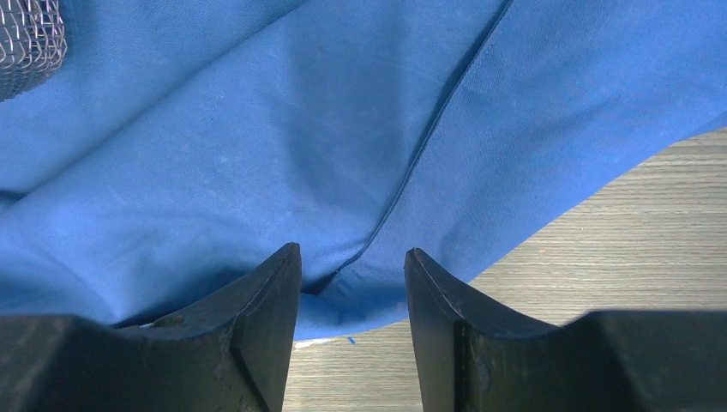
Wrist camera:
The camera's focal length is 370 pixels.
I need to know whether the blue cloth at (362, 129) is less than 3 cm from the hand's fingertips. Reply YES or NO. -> NO
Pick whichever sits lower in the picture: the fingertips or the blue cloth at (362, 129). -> the fingertips
